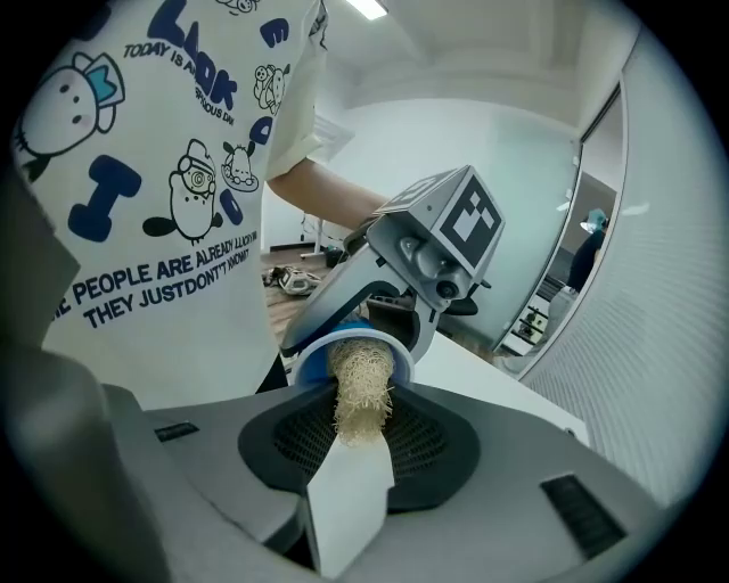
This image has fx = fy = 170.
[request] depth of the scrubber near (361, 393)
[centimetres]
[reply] 8.5 centimetres.
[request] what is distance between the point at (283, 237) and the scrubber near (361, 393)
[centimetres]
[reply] 284.4 centimetres.
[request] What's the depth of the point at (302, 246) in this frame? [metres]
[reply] 2.781 metres.
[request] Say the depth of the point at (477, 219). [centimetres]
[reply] 10.7 centimetres.
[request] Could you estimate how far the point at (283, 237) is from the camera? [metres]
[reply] 2.472 metres.
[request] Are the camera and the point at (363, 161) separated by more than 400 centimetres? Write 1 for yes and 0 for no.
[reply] 0
